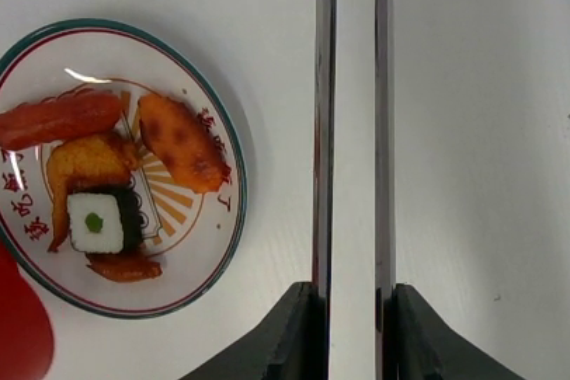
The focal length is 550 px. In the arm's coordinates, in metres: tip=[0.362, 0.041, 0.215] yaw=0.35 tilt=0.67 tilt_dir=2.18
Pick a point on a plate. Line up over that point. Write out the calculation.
Plate: at (193, 230)
Going straight down, the gripper lands at: (421, 181)
Offset right in the image ≈ -0.155 m
Offset up in the image ≈ -0.036 m
Image right, in the arm's axes = (cos(yaw), sin(yaw)) = (cos(0.35), sin(0.35)) = (0.939, 0.343)
Image up, in the arm's axes = (-sin(yaw), cos(yaw)) = (-0.343, 0.939)
Move = offset right × image right + offset up × image up = -0.155 × (0.939, 0.343) + (-0.036) × (-0.343, 0.939) = (-0.133, -0.087) m
New position = tip + move = (0.362, 0.041) + (-0.133, -0.087) = (0.229, -0.046) m
Length of the move = √((-0.133)² + (-0.087)²) = 0.159 m
Lined up before moving (within 0.02 m)? 0.159 ≥ 0.02, so no
